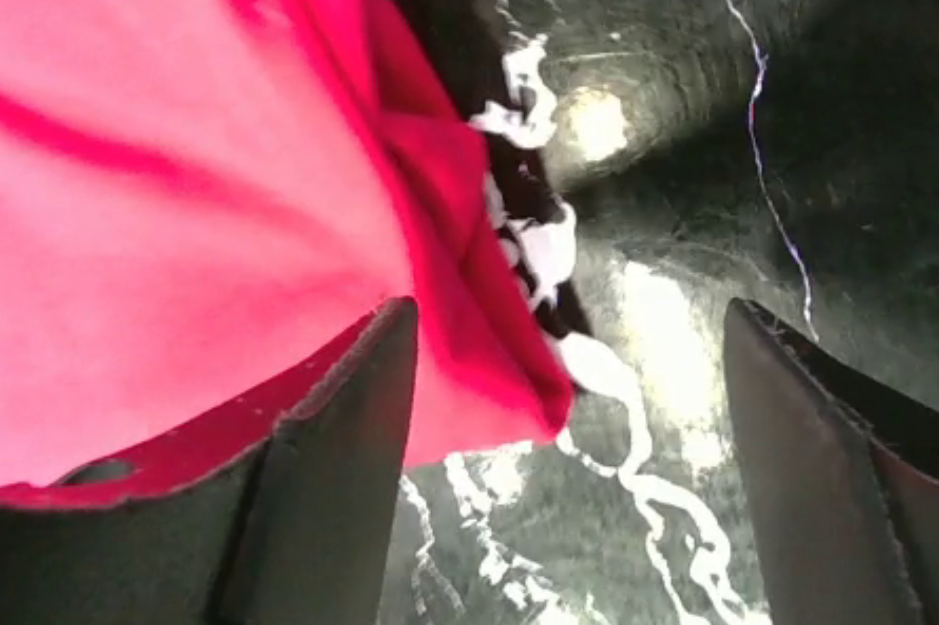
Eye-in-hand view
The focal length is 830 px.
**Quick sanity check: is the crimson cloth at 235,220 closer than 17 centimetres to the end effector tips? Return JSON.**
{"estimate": true}

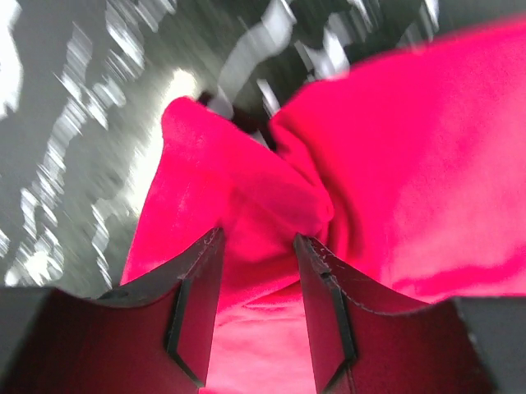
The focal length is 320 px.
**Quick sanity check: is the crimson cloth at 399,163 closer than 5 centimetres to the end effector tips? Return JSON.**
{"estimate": false}

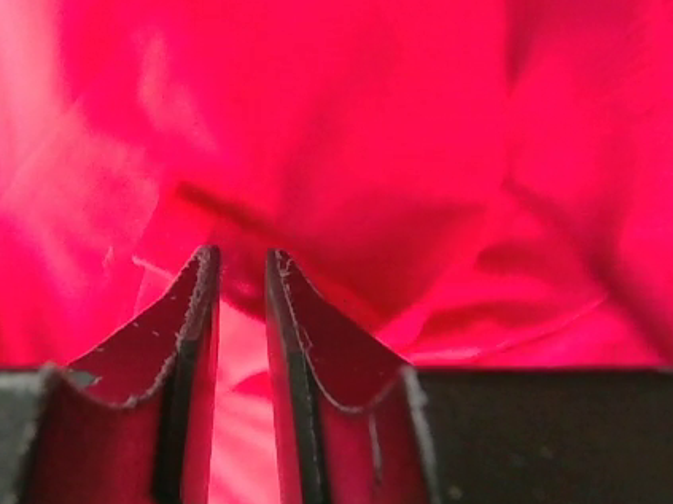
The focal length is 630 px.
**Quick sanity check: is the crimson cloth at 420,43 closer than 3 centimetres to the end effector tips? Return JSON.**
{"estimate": false}

